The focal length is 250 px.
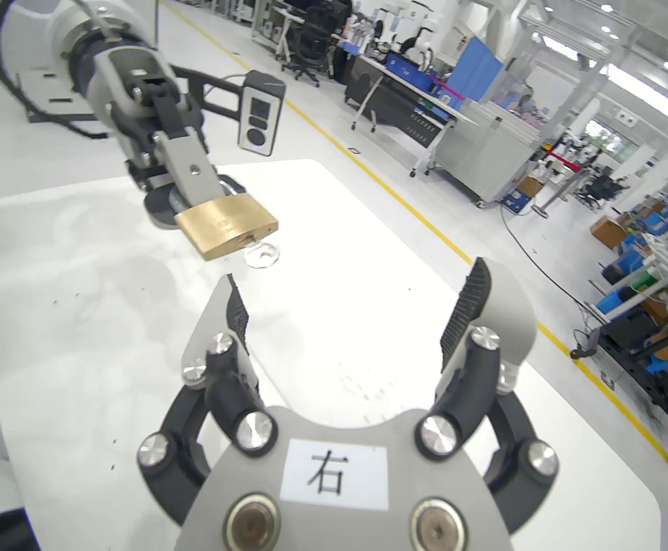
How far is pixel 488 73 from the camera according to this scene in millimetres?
4796

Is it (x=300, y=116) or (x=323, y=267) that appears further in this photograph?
(x=300, y=116)

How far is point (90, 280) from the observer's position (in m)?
0.28

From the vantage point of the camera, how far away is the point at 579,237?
3135 millimetres

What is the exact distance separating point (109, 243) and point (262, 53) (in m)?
4.70

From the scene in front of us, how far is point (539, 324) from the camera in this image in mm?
1668

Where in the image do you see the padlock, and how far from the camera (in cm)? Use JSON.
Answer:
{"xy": [226, 224], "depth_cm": 14.1}

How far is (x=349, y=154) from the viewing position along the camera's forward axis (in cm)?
241.9

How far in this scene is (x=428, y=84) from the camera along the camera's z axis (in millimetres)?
2332

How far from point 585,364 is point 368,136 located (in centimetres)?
283.7

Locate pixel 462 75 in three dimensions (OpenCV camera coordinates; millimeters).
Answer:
(2534, -3682, 4754)

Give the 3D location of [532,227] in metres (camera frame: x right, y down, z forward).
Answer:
(2.264, -0.390, 2.769)

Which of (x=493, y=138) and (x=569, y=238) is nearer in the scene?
(x=493, y=138)

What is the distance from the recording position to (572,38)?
6.040 ft

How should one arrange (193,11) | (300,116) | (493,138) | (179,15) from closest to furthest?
1. (493,138)
2. (300,116)
3. (179,15)
4. (193,11)

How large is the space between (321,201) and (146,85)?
399 mm

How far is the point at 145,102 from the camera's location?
14.6 centimetres

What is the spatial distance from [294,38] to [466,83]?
364.1cm
